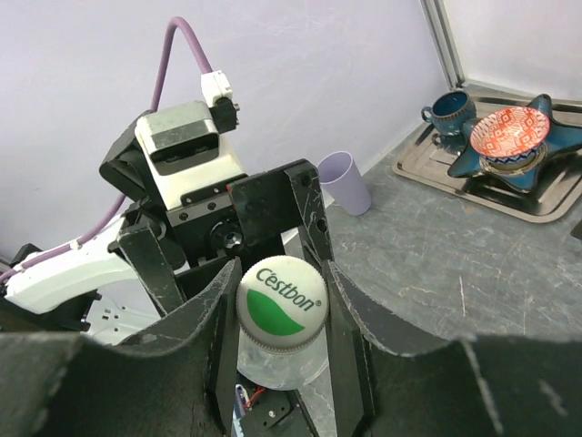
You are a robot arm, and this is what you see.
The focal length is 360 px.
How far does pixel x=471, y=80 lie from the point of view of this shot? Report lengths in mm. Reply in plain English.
The camera sees pixel x=471, y=80 at a depth of 854 millimetres.
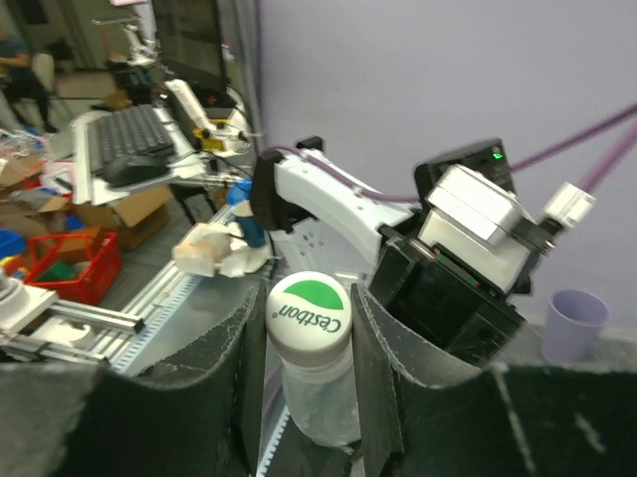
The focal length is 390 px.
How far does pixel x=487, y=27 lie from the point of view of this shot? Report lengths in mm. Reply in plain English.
The camera sees pixel x=487, y=27 at a depth of 579 millimetres.
